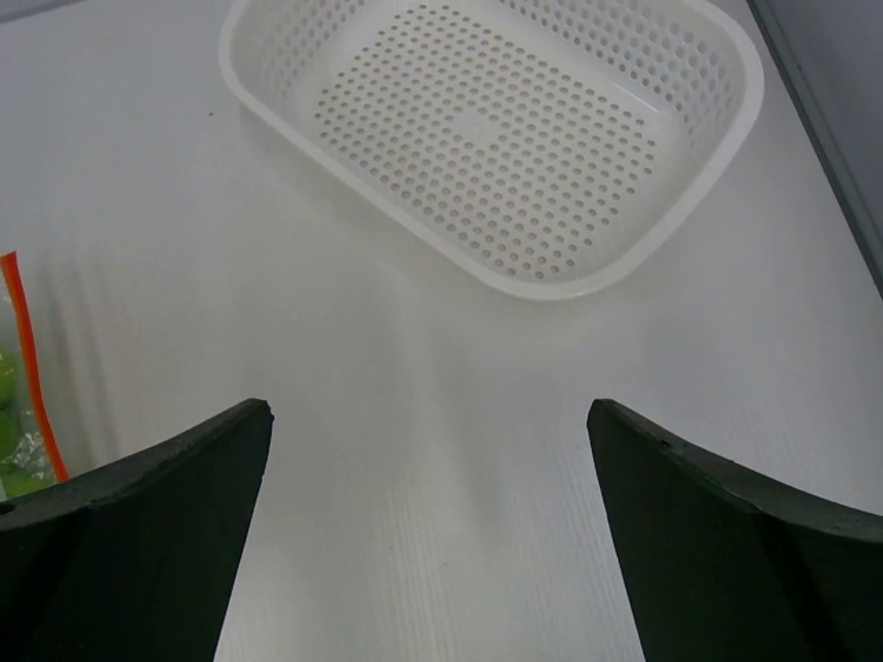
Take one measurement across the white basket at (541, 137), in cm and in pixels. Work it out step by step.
True span ≈ 27.2 cm
Opposite edges: (302, 149), (737, 149)
Span in pixels = 737 − 302 = 435 px
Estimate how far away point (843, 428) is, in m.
0.35
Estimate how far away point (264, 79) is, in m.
0.42
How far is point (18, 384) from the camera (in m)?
0.40
